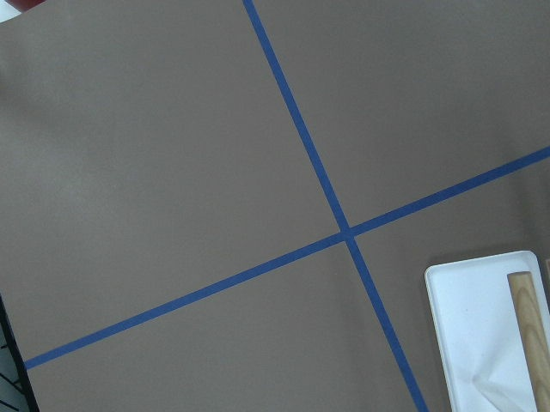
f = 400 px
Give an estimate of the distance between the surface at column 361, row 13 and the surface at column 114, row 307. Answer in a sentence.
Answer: The real-world distance between the surface at column 361, row 13 and the surface at column 114, row 307 is approximately 423 millimeters.
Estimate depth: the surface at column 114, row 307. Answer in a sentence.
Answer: By my estimate, the surface at column 114, row 307 is 448 millimeters from the camera.
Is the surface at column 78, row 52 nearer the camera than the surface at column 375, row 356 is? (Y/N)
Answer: N
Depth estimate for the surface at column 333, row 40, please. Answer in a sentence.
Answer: The distance between the lens and the surface at column 333, row 40 is 435 millimeters.
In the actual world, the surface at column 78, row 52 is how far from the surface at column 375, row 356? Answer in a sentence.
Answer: The real-world distance between the surface at column 78, row 52 and the surface at column 375, row 356 is approximately 482 millimeters.
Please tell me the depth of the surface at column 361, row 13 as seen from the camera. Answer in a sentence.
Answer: The z-distance from the camera to the surface at column 361, row 13 is 433 millimeters.
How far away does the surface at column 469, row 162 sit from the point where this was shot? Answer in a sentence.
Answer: From the lens, the surface at column 469, row 162 is about 407 millimeters away.
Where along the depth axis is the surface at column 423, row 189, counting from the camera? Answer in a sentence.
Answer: The surface at column 423, row 189 is at a depth of 411 millimeters.
